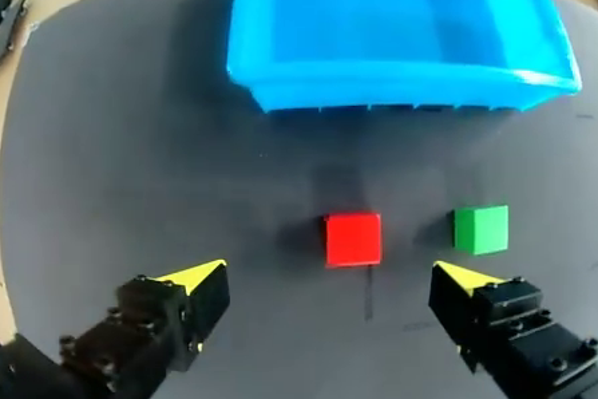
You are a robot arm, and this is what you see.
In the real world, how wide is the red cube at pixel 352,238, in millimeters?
Approximately 33 mm.
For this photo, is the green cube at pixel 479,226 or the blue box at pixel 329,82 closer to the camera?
The blue box is the nearer one.
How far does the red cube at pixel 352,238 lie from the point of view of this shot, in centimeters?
About 15.7 cm.
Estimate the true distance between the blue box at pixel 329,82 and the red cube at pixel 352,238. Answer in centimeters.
Just about 8.7 cm.
